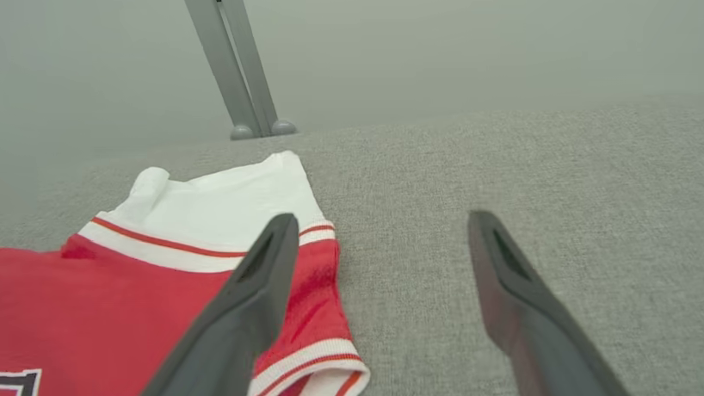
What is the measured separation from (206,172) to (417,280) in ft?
0.66

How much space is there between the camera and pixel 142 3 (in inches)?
22.99

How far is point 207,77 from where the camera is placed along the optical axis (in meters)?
0.65

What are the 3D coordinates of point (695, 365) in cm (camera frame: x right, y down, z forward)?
(13.5, 6.6, 15.9)

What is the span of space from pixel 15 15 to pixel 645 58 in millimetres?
908

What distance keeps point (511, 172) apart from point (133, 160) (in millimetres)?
314

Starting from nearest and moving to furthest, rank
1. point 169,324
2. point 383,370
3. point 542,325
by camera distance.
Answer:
point 542,325 < point 383,370 < point 169,324

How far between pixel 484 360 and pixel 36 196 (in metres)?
0.36

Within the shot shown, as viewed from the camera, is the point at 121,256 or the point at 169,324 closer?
the point at 169,324

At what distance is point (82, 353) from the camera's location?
0.661 ft

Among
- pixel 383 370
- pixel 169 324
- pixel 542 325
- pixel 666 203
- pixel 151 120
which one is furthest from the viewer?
pixel 151 120

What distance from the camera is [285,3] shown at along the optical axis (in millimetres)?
573

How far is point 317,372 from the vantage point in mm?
178

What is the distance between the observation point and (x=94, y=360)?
0.20 metres

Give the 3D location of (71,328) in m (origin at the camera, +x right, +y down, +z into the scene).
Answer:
(-0.139, 0.065, 0.213)

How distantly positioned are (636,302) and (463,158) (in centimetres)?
14.3

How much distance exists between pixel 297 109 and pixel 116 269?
473 mm

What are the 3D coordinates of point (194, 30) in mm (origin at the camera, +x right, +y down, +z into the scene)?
(-223, -238, 604)

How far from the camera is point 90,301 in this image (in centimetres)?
22.3

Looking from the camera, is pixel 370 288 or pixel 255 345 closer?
pixel 255 345

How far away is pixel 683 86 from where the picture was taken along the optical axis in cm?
60.5

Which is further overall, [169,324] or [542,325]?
[169,324]

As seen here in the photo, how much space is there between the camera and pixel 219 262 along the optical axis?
23.3 cm
